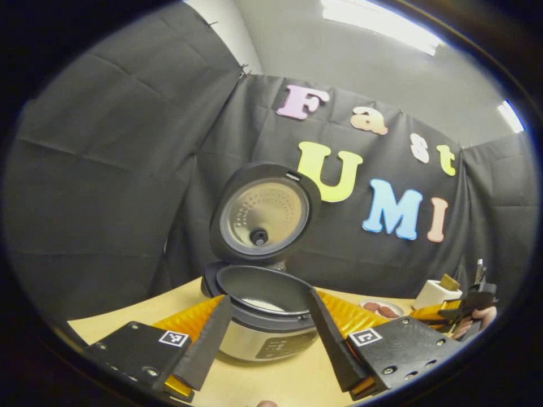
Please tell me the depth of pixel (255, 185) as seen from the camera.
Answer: Approx. 36.0 cm.
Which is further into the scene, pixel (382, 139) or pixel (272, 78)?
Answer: Pixel (272, 78).
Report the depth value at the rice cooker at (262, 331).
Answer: Approx. 18.3 cm.
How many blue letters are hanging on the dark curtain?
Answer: Just one
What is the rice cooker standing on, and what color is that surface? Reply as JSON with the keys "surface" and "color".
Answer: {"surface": "table", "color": "light tan"}
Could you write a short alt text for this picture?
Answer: A two-fingered gripper reaches toward an open rice cooker on a table, with colorful letters on a black curtain behind it.
